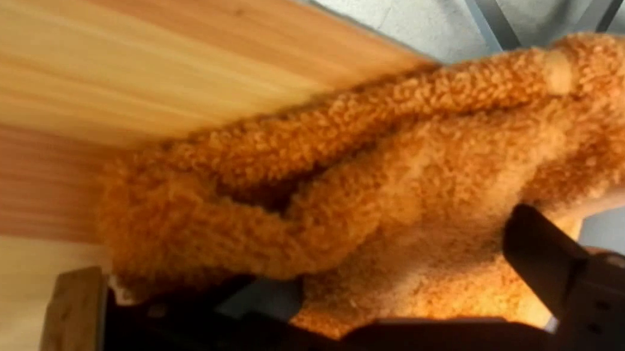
A straight line from the towel located at (x=401, y=162) to the counter located at (x=115, y=72) would be 73 millimetres long.
A straight line from point (x=111, y=295) to point (x=547, y=36) would be 978 millimetres long.
A straight line from point (x=438, y=100) to point (x=441, y=346) would be 64 millimetres long.
A straight line from point (x=521, y=171) to point (x=398, y=181) would be 39 millimetres long.
When the counter located at (x=115, y=72) and the towel located at (x=401, y=162) are compared by distance to the camera, the closer is the counter.
Point (x=398, y=181) is at a depth of 119 millimetres.
Relative to the camera, point (x=438, y=100) sits at a depth of 120 millimetres.
